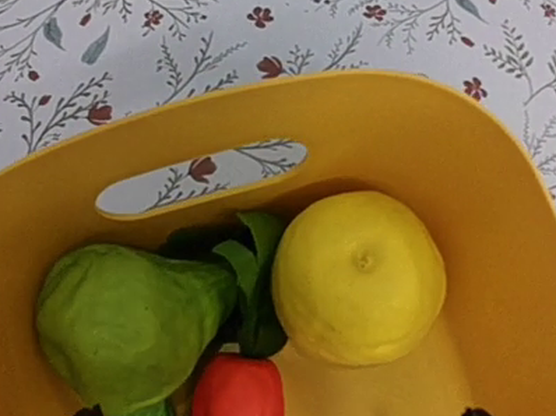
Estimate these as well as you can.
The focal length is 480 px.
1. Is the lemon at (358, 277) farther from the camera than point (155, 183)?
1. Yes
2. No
2
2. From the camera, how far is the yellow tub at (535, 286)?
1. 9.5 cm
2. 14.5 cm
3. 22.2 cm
2
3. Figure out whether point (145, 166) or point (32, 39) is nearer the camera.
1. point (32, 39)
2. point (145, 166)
2
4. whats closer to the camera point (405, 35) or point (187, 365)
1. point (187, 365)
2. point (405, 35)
1
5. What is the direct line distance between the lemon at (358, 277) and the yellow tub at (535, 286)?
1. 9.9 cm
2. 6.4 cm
2
